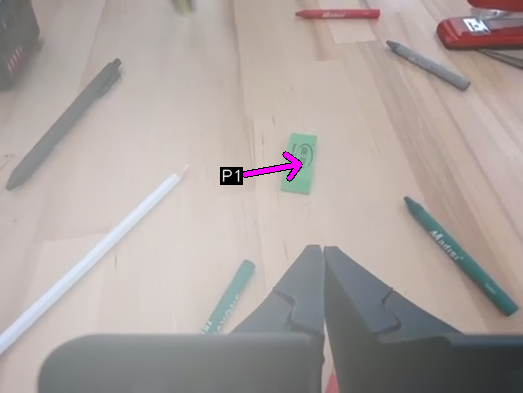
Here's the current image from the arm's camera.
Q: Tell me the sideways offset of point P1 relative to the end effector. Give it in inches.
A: Left: 0.2 inches.
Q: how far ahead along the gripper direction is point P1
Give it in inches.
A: 5.5 inches.
